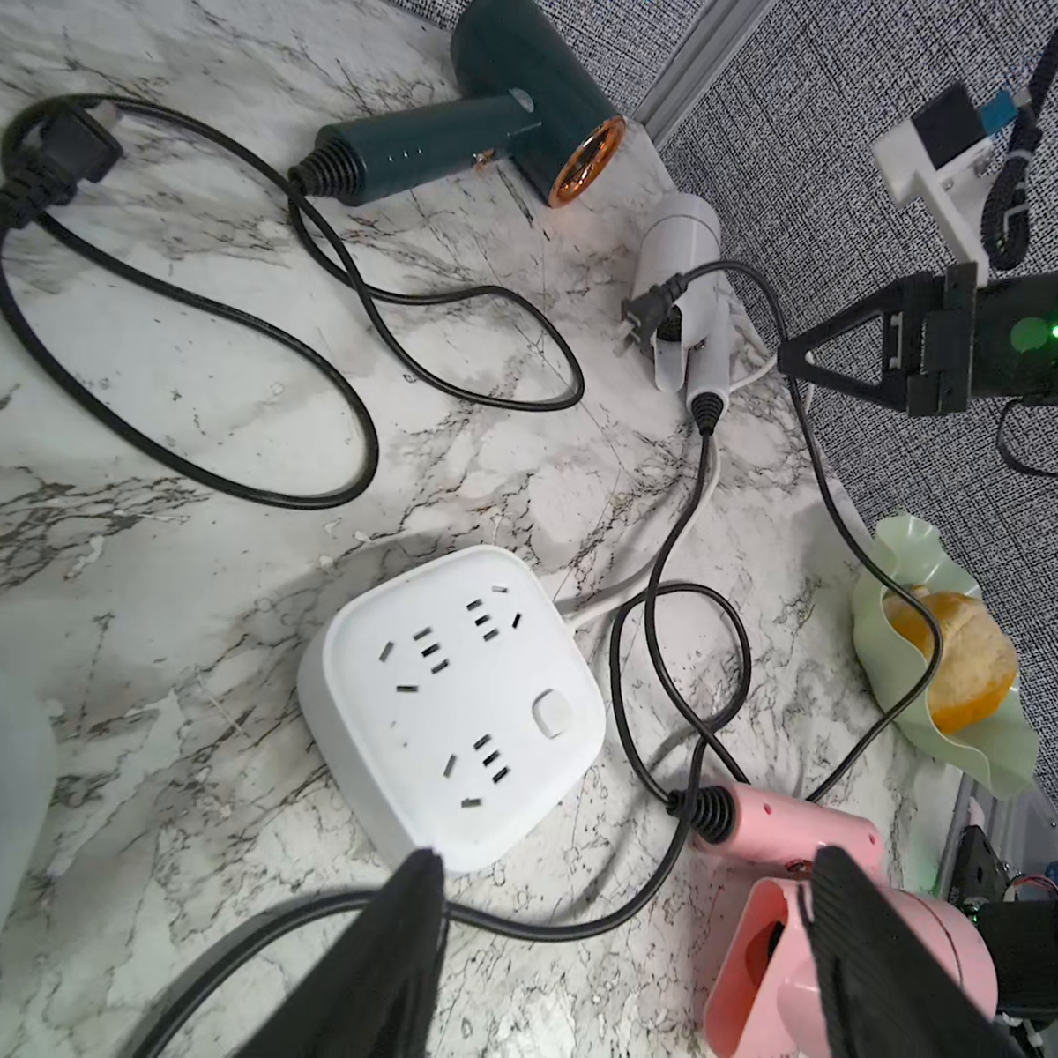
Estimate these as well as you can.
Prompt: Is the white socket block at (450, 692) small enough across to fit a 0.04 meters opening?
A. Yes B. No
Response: B

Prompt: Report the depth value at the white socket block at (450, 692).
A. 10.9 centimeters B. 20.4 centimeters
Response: B

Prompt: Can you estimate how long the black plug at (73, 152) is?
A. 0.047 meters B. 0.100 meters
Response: A

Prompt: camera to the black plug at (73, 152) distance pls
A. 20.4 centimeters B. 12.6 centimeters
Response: A

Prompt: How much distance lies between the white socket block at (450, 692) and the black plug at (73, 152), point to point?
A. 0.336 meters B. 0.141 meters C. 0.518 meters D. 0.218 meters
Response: D

